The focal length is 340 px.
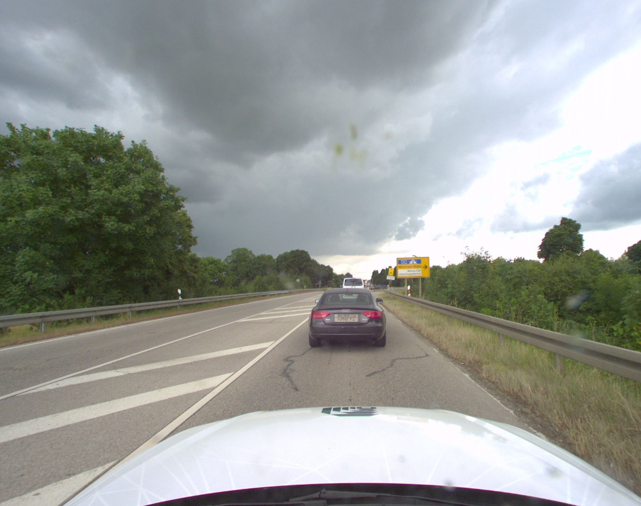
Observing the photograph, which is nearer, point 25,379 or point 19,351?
point 25,379

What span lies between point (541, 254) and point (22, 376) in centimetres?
3527

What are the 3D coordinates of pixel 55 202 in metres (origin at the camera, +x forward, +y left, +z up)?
(14.88, 10.84, 1.99)

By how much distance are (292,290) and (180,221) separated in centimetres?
2803

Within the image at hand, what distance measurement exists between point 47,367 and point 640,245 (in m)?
78.8

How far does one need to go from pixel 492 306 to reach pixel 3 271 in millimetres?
18470

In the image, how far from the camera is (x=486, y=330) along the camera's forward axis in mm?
7257

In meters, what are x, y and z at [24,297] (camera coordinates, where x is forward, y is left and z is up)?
(14.20, 11.74, -1.80)

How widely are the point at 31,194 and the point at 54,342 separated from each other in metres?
7.56

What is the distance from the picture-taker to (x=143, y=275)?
18.2m

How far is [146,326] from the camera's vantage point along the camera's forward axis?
41.6ft

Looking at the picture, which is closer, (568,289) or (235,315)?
(235,315)

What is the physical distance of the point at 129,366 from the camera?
6.31 m

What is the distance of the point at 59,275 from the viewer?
1478cm

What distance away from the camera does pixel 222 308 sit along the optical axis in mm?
21529

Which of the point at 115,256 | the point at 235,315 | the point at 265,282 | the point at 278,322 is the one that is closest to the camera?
the point at 278,322

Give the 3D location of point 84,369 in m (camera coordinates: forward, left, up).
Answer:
(6.27, 4.27, -2.10)

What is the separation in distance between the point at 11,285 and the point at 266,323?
993 centimetres

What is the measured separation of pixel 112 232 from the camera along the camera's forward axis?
15.0 metres

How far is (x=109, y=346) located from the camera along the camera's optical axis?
855 cm

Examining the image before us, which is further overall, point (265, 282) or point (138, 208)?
point (265, 282)

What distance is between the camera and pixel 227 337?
31.5 ft

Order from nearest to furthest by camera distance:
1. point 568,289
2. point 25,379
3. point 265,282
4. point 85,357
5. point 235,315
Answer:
point 25,379, point 85,357, point 235,315, point 568,289, point 265,282
